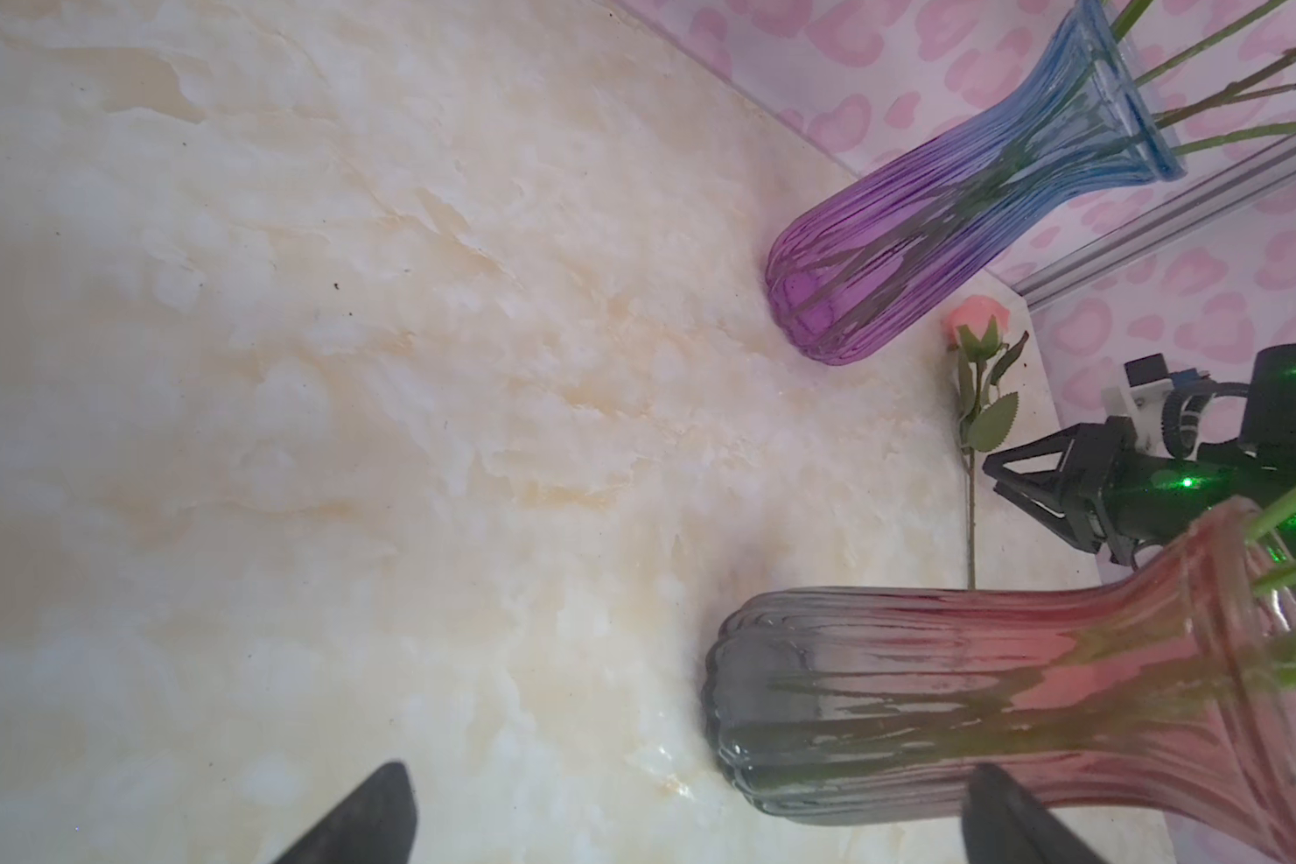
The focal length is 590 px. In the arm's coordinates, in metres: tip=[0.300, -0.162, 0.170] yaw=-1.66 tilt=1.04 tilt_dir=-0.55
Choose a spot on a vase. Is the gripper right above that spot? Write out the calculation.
Vase: pixel (1110, 689)
Where the gripper would land: (403, 769)
Gap right in the image ~ 0.146 m
Gap up in the image ~ 0.020 m
Image right, in the arm's axes = (cos(yaw), sin(yaw)) = (cos(-1.66), sin(-1.66)) = (-0.089, -0.996)
Image up, in the arm's axes = (-sin(yaw), cos(yaw)) = (0.996, -0.089)
Move = gap right * image right + gap up * image up = 0.146 * (-0.089, -0.996) + 0.020 * (0.996, -0.089) = (0.007, -0.147) m
Target = tip + move = (0.300, -0.162) + (0.007, -0.147) = (0.307, -0.309) m
Length of the move = sqrt(0.007**2 + (-0.147)**2) = 0.147 m
Lined up (within 0.02 m)? 0.147 >= 0.02, so no
